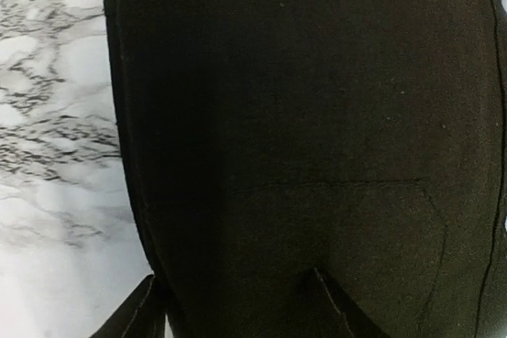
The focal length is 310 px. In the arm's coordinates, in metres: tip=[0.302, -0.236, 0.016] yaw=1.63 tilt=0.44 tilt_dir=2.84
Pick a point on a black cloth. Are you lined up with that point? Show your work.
Black cloth: pixel (317, 65)
Where the gripper would land: (236, 284)
Error right in the picture: about 0.029 m
Error up in the picture: about 0.073 m
Picture right, in the arm's axes = (cos(yaw), sin(yaw)) = (cos(1.63), sin(1.63)) = (-0.059, 0.998)
Picture up, in the arm's axes = (-sin(yaw), cos(yaw)) = (-0.998, -0.059)
Move = error right * picture right + error up * picture up = 0.029 * (-0.059, 0.998) + 0.073 * (-0.998, -0.059) = (-0.075, 0.025) m
Goal = tip + move = (0.302, -0.236) + (-0.075, 0.025) = (0.227, -0.211) m
Length of the move = sqrt((-0.075)^2 + 0.025^2) = 0.079 m
Lined up (within 0.02 m)? 0.079 >= 0.02, so no
